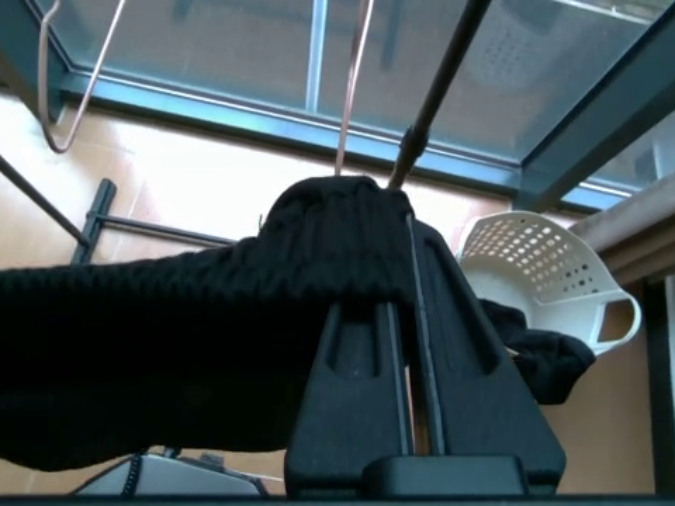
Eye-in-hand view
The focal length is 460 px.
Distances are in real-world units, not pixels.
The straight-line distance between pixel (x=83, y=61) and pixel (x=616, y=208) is 1.59 meters.
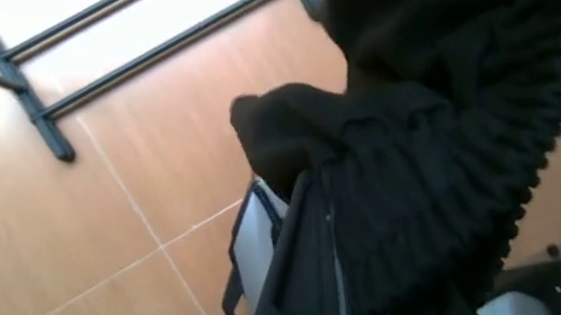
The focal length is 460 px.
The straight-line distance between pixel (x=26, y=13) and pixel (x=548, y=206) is 1.51 meters.
